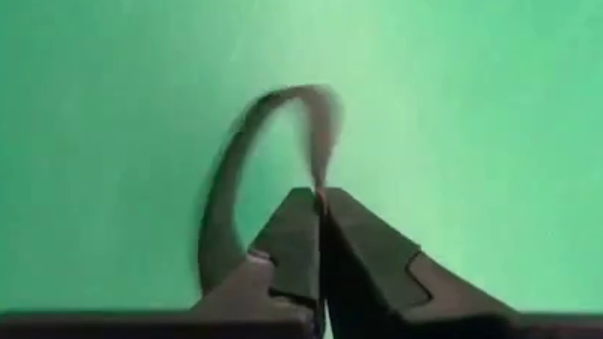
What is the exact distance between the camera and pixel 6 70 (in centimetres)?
17.5

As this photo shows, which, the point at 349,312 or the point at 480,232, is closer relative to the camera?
the point at 349,312

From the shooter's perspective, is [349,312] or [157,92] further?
[157,92]

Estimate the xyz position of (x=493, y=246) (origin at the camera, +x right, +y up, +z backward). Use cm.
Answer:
(7.6, -3.0, -19.9)

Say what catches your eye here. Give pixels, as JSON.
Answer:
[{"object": "dark rubber band", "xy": [221, 210]}]

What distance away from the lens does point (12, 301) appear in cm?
17.7

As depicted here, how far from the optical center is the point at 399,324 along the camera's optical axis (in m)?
0.060

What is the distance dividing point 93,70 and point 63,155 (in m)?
0.034

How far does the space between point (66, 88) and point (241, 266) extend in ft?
0.467

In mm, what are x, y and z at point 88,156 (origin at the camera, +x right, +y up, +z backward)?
(-81, 5, -179)

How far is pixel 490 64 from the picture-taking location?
7.79 inches

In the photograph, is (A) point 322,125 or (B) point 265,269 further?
(A) point 322,125

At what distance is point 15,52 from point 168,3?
0.062 metres

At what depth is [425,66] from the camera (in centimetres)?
19.5

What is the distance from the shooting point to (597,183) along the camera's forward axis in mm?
204

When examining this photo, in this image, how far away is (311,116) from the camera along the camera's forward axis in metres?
0.189

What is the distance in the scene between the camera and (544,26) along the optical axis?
20.0cm
